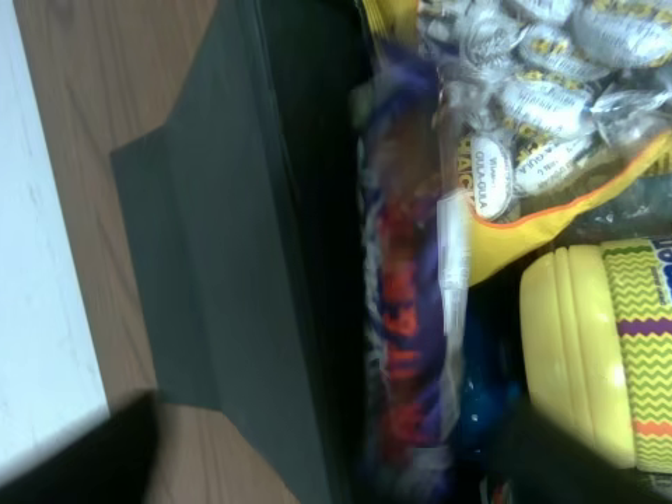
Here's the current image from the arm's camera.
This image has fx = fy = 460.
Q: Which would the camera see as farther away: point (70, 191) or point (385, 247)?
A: point (70, 191)
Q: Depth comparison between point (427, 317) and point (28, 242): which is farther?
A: point (28, 242)
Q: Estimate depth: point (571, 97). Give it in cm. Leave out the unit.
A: 11.7
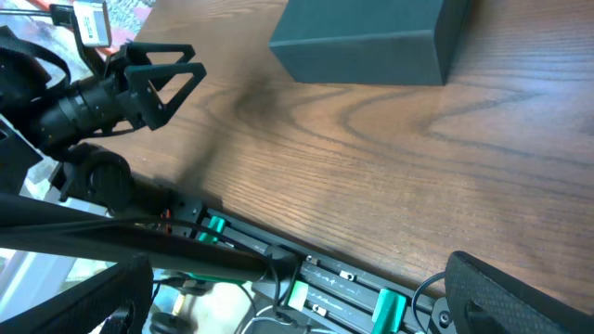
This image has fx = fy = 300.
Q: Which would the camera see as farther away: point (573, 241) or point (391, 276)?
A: point (391, 276)
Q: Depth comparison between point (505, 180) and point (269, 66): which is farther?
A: point (269, 66)
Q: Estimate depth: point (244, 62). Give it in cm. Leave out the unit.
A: 54.6
